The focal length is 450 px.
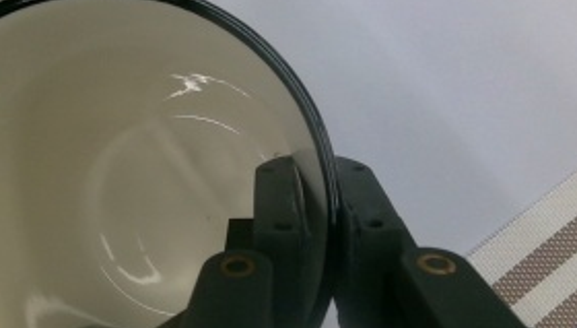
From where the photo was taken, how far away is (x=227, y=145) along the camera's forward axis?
16.2cm

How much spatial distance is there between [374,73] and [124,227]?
128 millimetres

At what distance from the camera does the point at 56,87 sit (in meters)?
0.093

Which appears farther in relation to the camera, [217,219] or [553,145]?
[553,145]

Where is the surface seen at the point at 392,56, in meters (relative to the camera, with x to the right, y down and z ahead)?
(0.048, -0.049, 0.209)

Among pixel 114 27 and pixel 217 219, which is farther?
pixel 217 219

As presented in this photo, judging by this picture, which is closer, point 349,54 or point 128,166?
point 128,166

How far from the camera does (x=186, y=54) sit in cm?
9.6

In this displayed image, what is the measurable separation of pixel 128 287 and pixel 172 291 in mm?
15

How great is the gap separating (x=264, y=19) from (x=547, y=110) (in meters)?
0.135

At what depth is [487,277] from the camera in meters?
0.191

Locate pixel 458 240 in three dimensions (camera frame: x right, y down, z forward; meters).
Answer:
(0.072, 0.033, 0.194)

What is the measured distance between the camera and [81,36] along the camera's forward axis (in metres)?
0.084

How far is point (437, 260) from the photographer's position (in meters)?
0.072

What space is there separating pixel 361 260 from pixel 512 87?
0.168 m

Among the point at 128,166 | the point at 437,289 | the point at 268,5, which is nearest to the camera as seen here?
the point at 437,289

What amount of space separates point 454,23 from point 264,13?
8.9cm

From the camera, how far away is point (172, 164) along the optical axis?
0.525 feet

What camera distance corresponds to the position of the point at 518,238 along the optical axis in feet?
0.639

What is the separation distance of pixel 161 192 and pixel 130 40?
0.080 meters

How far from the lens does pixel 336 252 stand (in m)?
0.086

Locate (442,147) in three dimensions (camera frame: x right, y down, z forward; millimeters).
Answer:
(68, -7, 202)

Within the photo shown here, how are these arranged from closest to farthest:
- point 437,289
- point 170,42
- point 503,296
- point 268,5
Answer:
point 437,289 < point 170,42 < point 503,296 < point 268,5
